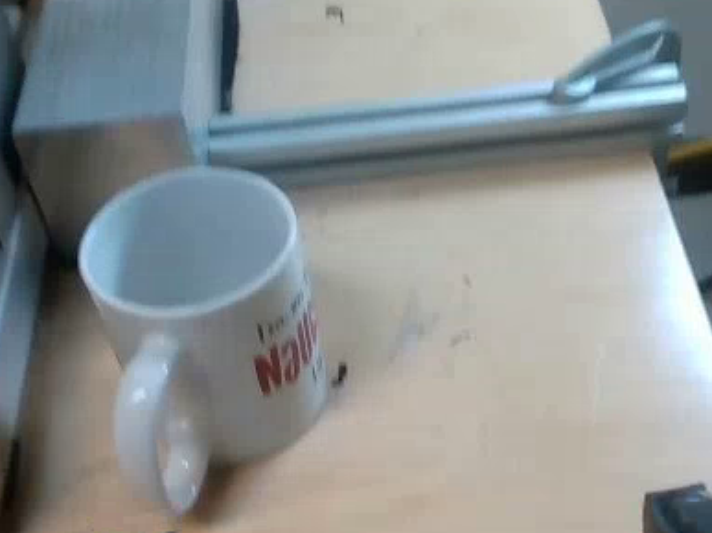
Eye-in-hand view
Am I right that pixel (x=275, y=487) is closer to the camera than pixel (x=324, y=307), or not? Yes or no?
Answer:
yes
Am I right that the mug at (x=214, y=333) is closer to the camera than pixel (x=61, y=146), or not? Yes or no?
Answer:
yes
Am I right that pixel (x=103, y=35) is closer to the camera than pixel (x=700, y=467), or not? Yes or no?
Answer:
no
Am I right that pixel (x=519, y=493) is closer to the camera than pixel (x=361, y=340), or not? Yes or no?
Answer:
yes
